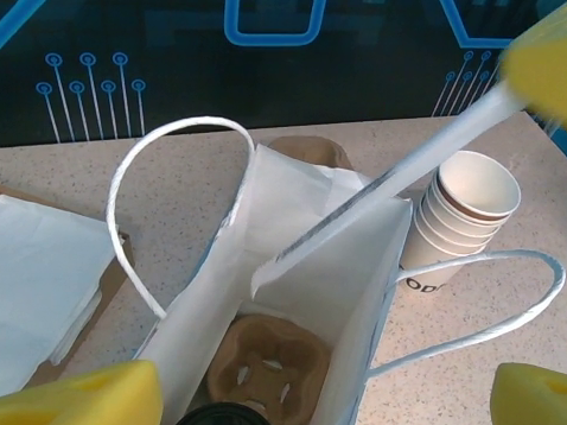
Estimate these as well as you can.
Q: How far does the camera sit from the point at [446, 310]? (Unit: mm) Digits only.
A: 563
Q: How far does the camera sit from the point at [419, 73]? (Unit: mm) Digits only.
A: 743
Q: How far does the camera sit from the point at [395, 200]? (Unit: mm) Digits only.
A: 298
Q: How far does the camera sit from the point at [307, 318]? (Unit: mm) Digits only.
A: 465
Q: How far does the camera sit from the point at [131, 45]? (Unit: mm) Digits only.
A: 582
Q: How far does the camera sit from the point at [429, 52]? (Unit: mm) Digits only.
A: 719
